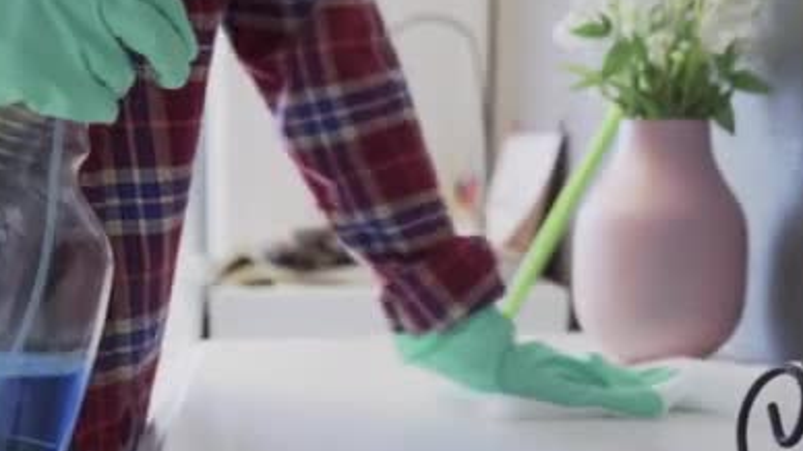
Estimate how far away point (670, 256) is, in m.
1.01
